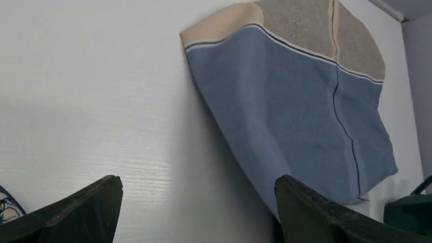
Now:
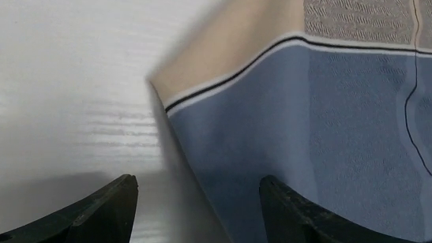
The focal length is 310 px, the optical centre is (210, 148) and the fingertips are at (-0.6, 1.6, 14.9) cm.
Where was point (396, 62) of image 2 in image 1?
[324, 66]
